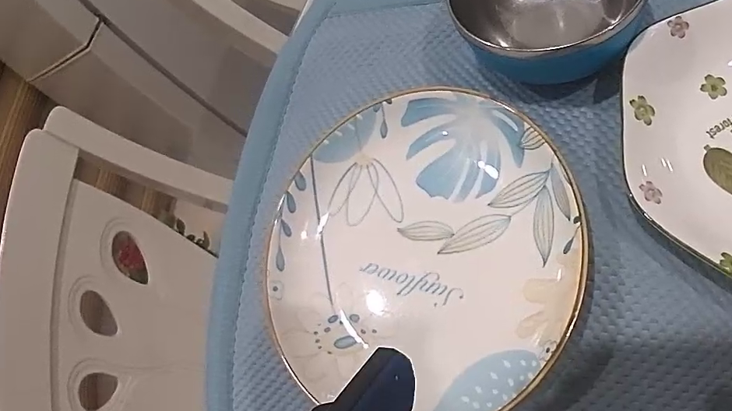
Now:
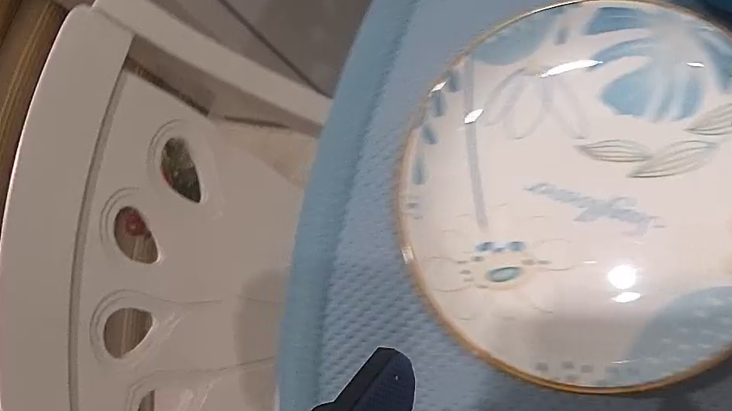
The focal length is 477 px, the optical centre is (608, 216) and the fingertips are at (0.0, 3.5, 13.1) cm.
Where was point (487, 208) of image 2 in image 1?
[331, 287]
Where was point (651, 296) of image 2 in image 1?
[453, 360]
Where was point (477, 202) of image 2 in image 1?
[325, 283]
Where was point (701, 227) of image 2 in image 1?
[495, 296]
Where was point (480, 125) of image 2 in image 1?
[324, 216]
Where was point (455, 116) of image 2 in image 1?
[304, 211]
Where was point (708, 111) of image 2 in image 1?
[503, 186]
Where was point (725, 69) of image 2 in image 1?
[517, 143]
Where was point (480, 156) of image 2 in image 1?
[325, 243]
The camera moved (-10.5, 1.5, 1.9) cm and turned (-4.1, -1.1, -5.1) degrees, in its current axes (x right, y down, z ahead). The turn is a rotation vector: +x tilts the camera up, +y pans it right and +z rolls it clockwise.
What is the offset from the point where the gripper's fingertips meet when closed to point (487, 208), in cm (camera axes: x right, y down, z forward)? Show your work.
Same point in image 1: (331, 287)
Lens distortion: too large to triangulate
Estimated depth ≈ 24.0 cm
Right of the camera ≈ -6.3 cm
Down from the camera ≈ -0.4 cm
Offset = (right, down, depth) − fingertips = (-6.3, -0.4, 24.0) − (0.0, 3.5, 13.1) = (-6.3, -3.9, 10.9) cm
Between the fingers? no
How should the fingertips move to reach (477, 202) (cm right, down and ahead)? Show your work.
Same point in image 1: (325, 283)
Lens distortion: too large to triangulate
Estimated depth ≈ 24.0 cm
Right of the camera ≈ -6.8 cm
Down from the camera ≈ -0.7 cm
Offset = (right, down, depth) − fingertips = (-6.8, -0.7, 24.0) − (0.0, 3.5, 13.1) = (-6.8, -4.2, 10.9) cm
Between the fingers? no
